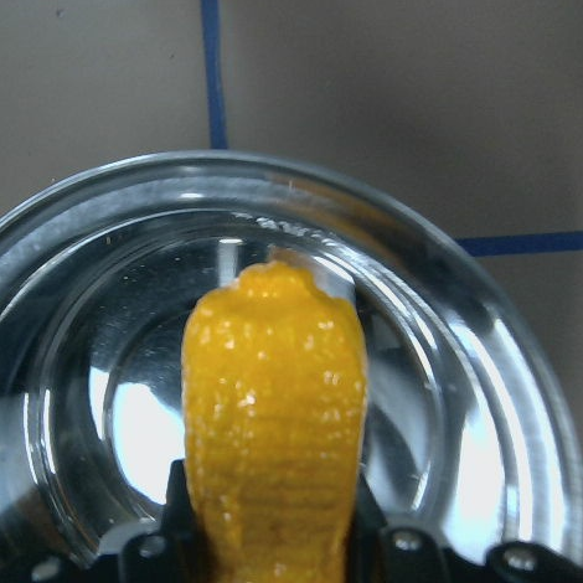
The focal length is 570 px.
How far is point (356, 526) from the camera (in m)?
0.125
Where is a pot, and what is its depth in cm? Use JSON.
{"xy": [34, 422], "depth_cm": 26.3}
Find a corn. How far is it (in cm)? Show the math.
Position in the image: (273, 352)
Endpoints: (185, 422), (362, 422)
Size in the image = 362 − 185 = 177 px
Real size ≈ 4.1 cm
Distance from the camera = focal length × real size / size in the image = 570 × 4.1 / 177 = 13.2 cm
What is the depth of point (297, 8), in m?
0.311
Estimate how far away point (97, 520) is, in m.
0.274
